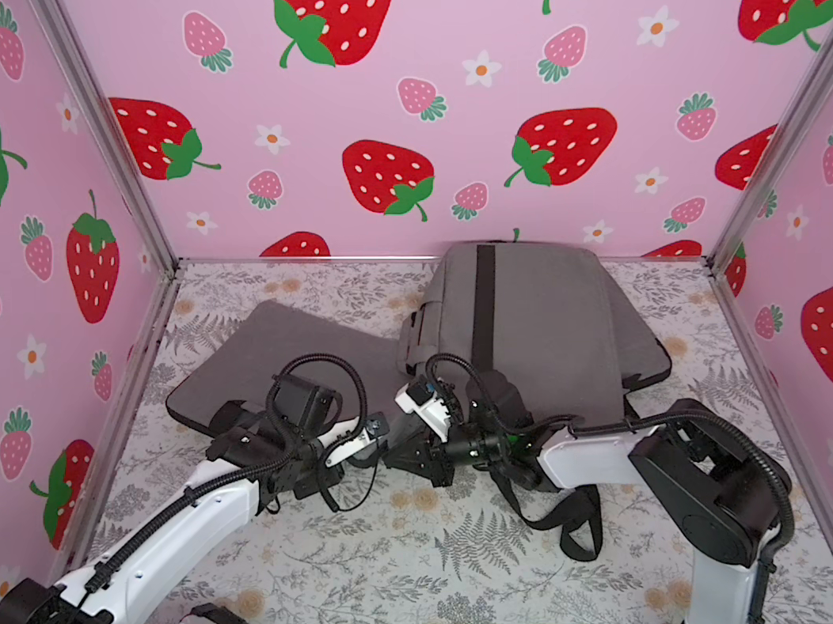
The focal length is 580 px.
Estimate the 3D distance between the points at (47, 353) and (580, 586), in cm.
85.6
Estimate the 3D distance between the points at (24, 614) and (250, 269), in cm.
88.0
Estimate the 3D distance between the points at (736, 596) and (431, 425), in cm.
39.1
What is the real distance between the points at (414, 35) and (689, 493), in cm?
76.6
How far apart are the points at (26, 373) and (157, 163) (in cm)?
45.2
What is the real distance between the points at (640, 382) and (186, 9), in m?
0.957
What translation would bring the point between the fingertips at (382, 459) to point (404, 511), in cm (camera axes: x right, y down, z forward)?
3.2, 9.1, 4.0
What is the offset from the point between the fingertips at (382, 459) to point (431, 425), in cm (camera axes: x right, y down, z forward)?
7.2, -6.0, -5.5
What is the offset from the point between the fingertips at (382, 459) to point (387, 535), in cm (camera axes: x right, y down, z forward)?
0.7, 12.0, 1.9
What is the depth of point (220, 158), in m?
1.088
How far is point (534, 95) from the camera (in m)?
0.989
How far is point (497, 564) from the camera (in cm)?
84.7
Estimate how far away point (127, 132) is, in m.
1.028
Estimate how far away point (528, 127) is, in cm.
104.3
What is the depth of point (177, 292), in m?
1.199
